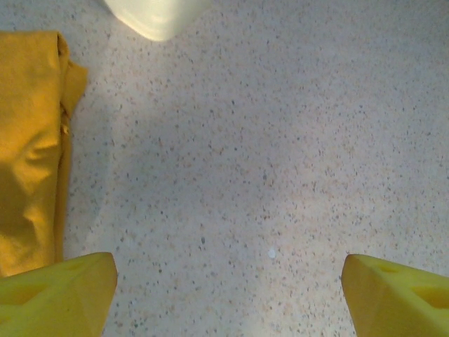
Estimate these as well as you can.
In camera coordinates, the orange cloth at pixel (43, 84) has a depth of 200 mm.
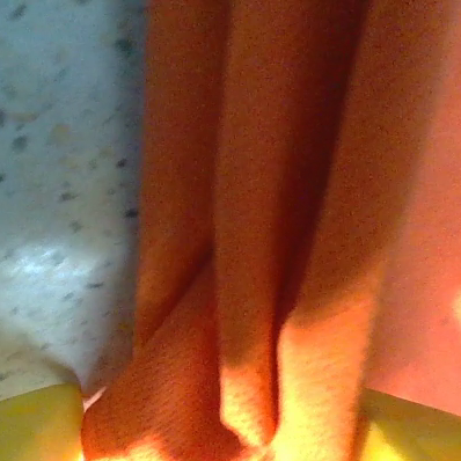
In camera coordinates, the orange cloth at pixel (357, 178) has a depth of 66 mm.
